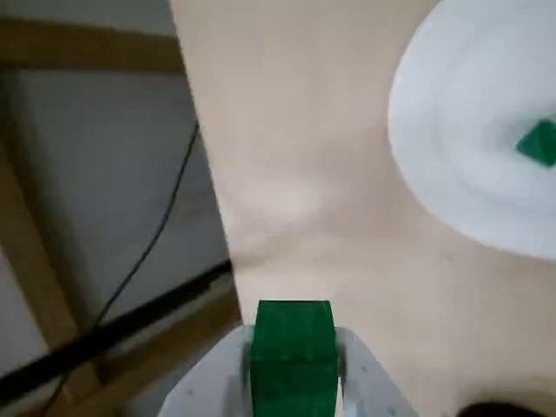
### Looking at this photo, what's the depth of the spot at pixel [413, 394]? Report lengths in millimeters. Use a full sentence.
The distance from the camera to the spot at pixel [413, 394] is 306 mm.

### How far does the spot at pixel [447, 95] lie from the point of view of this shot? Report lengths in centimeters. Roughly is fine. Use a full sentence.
The depth of the spot at pixel [447, 95] is 20 cm.

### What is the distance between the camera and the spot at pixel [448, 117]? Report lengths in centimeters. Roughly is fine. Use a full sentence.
Measured from the camera, the spot at pixel [448, 117] is 21 cm away.

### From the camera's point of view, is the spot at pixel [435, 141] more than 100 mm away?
yes

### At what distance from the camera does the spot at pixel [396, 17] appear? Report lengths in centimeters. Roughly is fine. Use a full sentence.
Looking through the camera, the spot at pixel [396, 17] is about 22 cm away.

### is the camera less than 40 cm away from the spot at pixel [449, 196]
yes

